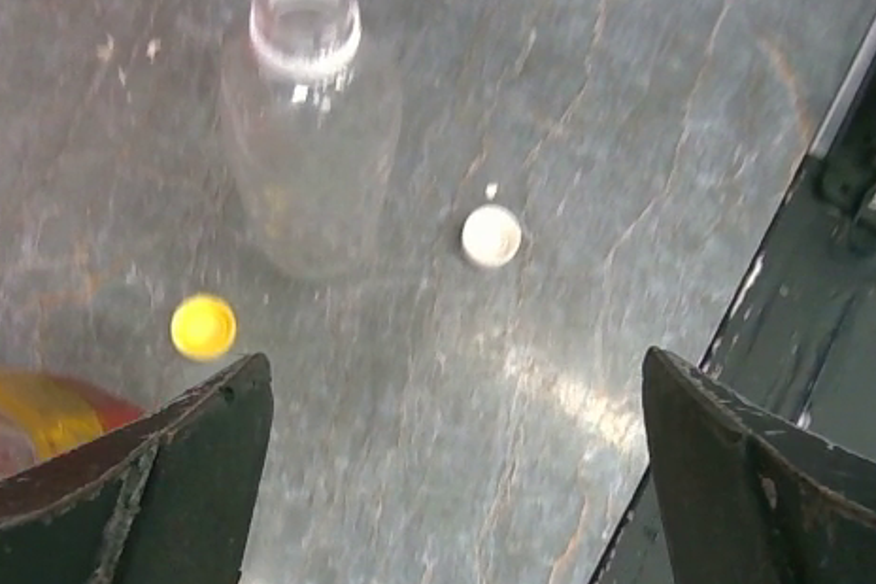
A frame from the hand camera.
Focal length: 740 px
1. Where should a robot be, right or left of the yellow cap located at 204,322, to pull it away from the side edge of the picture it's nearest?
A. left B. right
B
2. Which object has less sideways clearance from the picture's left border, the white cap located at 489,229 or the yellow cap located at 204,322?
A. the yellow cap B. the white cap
A
